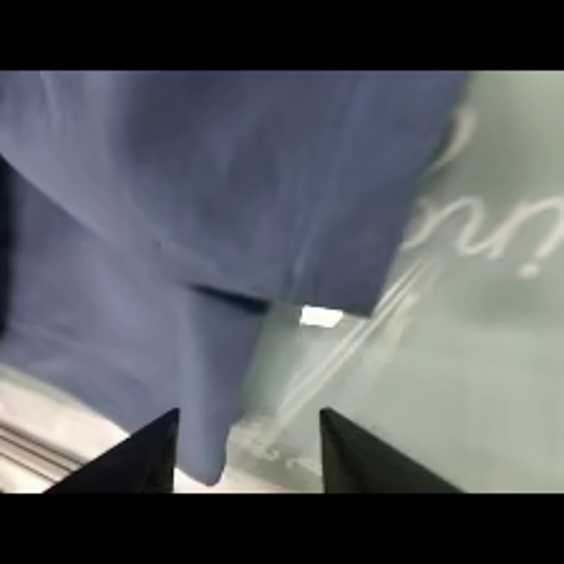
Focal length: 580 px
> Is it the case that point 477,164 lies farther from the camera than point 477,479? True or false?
False.
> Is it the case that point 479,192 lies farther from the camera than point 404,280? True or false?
False.
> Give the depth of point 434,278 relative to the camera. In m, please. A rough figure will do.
0.16 m.
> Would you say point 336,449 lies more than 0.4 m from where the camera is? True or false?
False.
